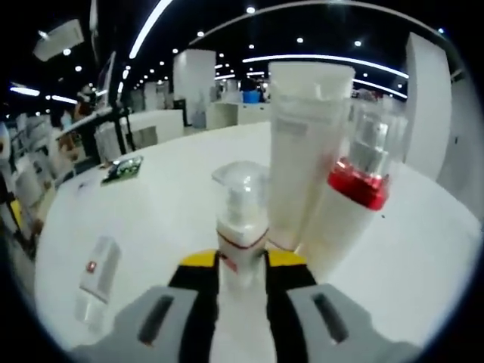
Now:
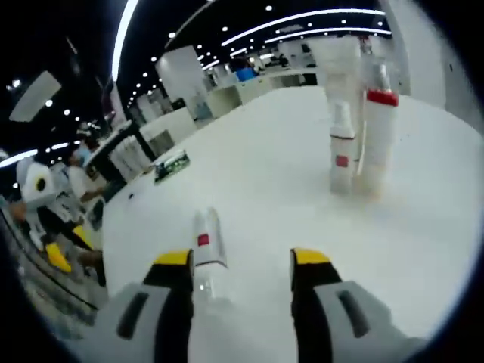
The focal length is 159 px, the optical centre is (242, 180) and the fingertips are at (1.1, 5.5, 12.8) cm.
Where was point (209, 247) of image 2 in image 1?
[93, 276]
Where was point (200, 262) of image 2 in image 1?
[84, 287]
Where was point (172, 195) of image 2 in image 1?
[111, 201]
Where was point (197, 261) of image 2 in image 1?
[83, 284]
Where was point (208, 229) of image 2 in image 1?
[100, 258]
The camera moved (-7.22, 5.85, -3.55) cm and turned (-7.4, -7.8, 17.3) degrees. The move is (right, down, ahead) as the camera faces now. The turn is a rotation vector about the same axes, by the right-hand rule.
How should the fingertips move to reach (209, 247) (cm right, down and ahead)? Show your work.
Match in image 1: (93, 276)
Lens distortion: too large to triangulate
Depth by eye ≈ 14.9 cm
Right of the camera ≈ -3.4 cm
Down from the camera ≈ 6.9 cm
From the fingertips = (right, down, depth) − fingertips = (-3.4, 6.9, 14.9) − (1.1, 5.5, 12.8) = (-4.5, 1.4, 2.1) cm
Would closing now pinch that exact spot? no
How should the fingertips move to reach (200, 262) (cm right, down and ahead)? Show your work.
Match in image 1: (84, 287)
Lens distortion: too large to triangulate
Depth by eye ≈ 13.8 cm
Right of the camera ≈ -4.2 cm
Down from the camera ≈ 8.2 cm
From the fingertips = (right, down, depth) − fingertips = (-4.2, 8.2, 13.8) − (1.1, 5.5, 12.8) = (-5.3, 2.7, 1.0) cm
Would closing now pinch that exact spot? no
